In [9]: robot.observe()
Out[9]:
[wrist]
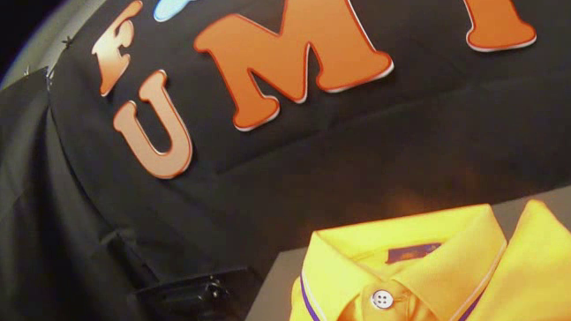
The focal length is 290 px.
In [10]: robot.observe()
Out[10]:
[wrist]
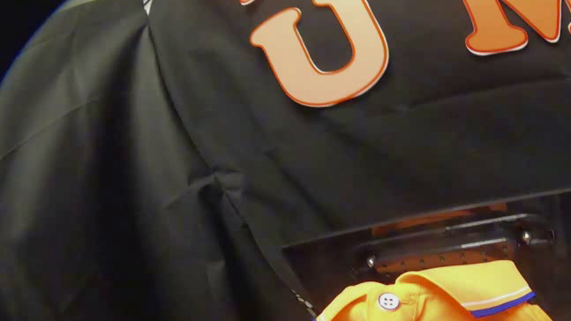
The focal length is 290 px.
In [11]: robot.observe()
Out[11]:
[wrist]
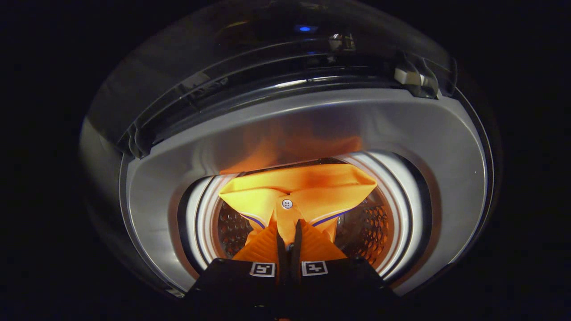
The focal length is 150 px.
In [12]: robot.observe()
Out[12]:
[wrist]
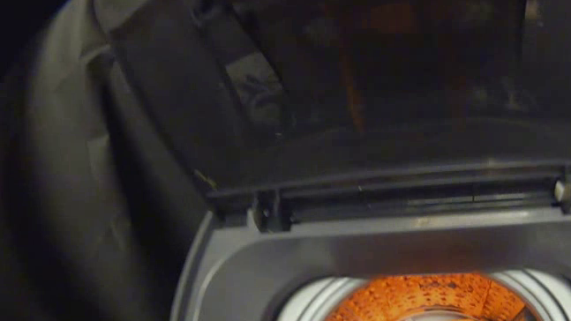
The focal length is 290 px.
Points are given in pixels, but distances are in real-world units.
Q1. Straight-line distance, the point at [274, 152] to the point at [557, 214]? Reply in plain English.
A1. Close to 0.209 m.

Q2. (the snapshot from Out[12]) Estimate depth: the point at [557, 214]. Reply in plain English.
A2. It's roughly 0.118 m from the lens.

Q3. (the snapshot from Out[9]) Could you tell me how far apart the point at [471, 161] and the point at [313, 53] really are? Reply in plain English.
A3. Roughly 0.429 m.

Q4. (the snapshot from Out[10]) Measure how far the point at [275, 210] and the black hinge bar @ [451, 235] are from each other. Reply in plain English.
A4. Roughly 0.631 m.

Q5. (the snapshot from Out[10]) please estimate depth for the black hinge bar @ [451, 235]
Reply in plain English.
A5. About 0.230 m.

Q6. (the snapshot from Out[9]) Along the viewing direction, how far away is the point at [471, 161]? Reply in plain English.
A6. Its depth is about 0.532 m.

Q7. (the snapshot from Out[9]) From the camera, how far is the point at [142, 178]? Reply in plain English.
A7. Looks like 0.905 m.

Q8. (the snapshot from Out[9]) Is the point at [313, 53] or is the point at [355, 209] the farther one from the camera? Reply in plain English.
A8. The point at [355, 209] is farther.

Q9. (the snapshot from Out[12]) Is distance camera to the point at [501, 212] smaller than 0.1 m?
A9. nope

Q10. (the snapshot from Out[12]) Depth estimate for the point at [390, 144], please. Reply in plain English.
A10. About 0.190 m from the camera.

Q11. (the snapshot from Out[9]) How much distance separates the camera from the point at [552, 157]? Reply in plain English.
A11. Maybe 0.443 m.

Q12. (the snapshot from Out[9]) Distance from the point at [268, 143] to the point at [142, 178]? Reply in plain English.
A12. 0.509 m or so.

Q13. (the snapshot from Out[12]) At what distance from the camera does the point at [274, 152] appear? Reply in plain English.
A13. I'd estimate 0.226 m.

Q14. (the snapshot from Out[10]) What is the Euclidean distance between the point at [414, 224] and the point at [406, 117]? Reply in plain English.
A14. roughly 0.371 m

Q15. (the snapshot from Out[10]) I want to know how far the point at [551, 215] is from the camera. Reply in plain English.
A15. 0.171 m, roughly.

